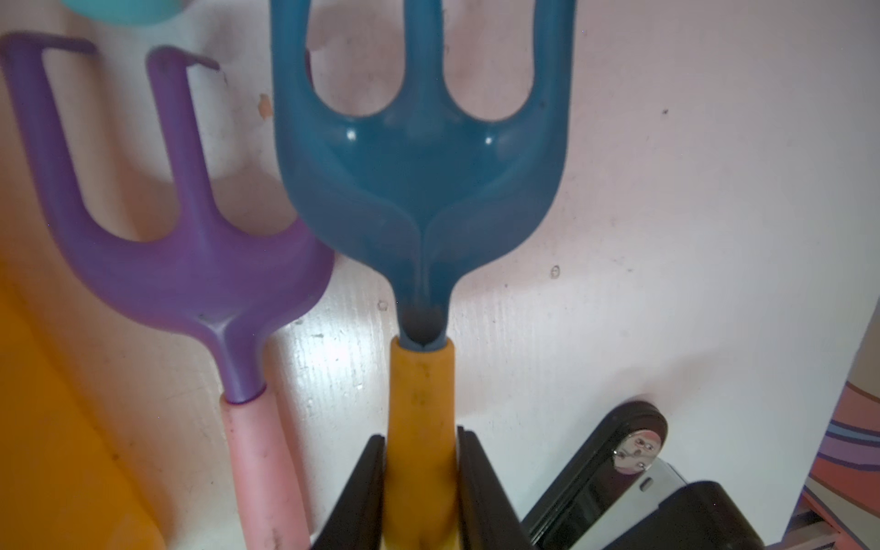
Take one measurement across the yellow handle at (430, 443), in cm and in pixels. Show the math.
Real size: about 1.8 cm
Edge pixels: (387, 443), (455, 443)
Size in pixels = 455 - 387 = 68 px
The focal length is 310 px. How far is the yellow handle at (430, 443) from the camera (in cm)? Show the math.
Distance from the camera = focal length * real size / size in pixels = 310 * 1.8 / 68 = 8.2 cm
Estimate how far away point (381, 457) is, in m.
0.081
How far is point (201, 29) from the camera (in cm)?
8.9
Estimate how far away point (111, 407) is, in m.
0.116
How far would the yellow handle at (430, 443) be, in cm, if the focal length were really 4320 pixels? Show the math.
Distance from the camera = focal length * real size / size in pixels = 4320 * 1.8 / 68 = 114.4 cm
